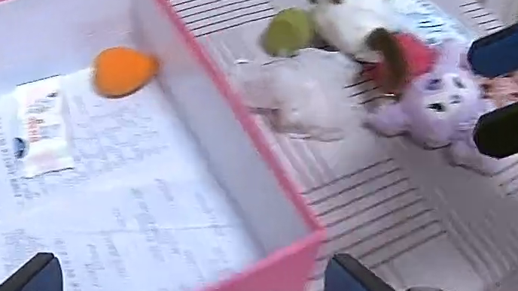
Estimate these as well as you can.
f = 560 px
After a 180-degree roll of the camera about its lens axis, is the purple plush pictured to the right or left of the orange soft toy? Left
If the image were rotated 180 degrees, which side of the orange soft toy would the purple plush be on, left or right? Left
